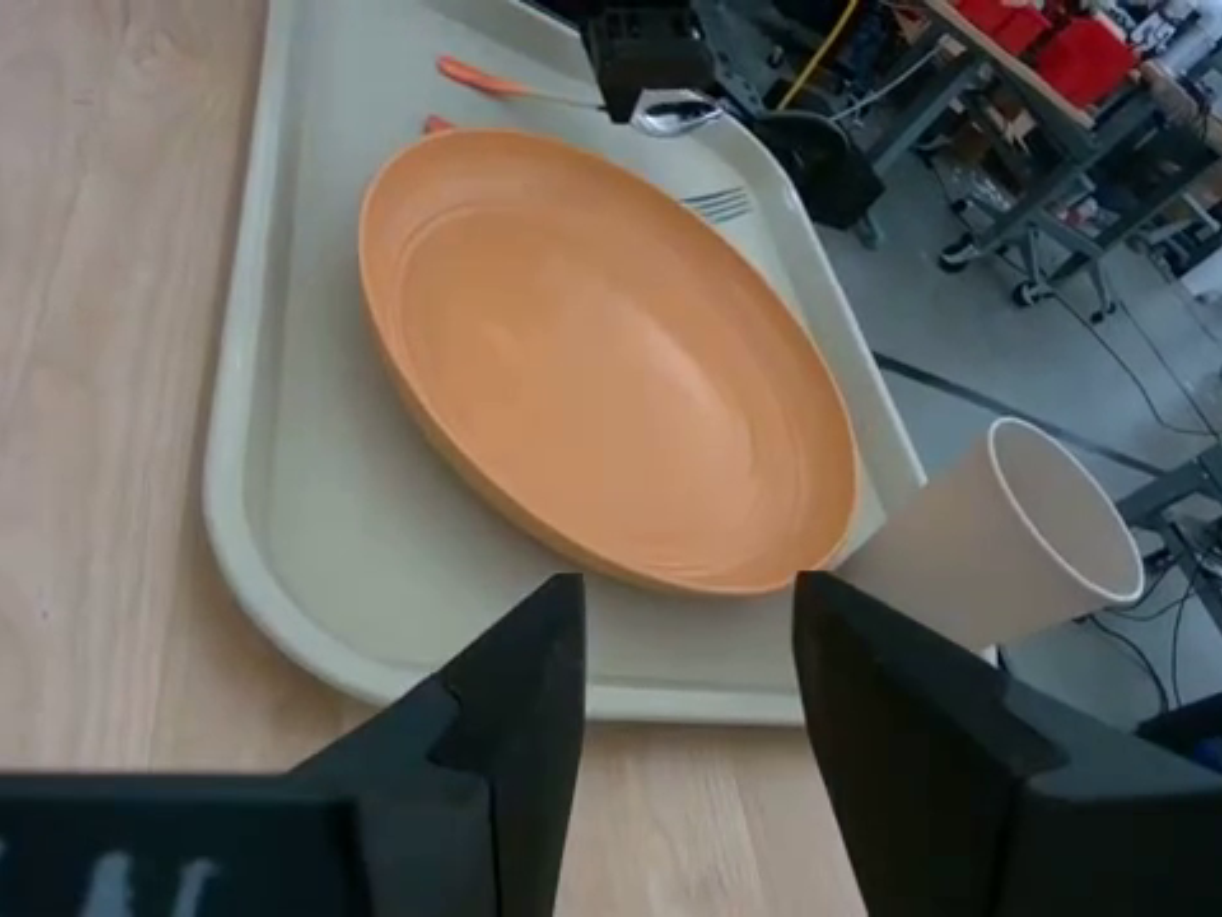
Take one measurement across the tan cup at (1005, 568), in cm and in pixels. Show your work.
True size ≈ 6.4 cm
Edge pixels: (930, 484), (1053, 623)
Size in pixels = sqrt((1053 - 930)^2 + (623 - 484)^2) = 186 px
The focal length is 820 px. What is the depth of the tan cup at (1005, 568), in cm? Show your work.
Distance from the camera = focal length * true size / size in pixels = 820 * 6.4 / 186 = 28.2 cm
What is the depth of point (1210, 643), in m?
2.533
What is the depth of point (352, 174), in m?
0.343
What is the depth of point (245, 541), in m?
0.210
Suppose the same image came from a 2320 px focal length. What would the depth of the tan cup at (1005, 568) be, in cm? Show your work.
Distance from the camera = focal length * true size / size in pixels = 2320 * 6.4 / 186 = 79.8 cm
